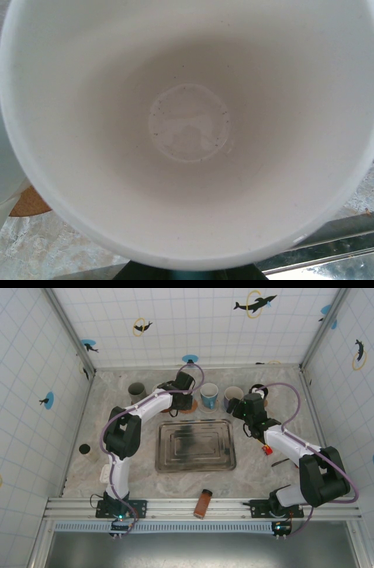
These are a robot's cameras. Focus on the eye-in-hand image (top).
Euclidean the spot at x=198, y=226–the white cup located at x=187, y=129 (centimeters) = 9
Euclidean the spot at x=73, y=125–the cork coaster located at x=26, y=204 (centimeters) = 11
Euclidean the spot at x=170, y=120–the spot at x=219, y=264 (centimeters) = 11
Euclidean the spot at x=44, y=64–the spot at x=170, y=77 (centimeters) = 8
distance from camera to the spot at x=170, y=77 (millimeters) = 136
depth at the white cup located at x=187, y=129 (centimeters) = 15
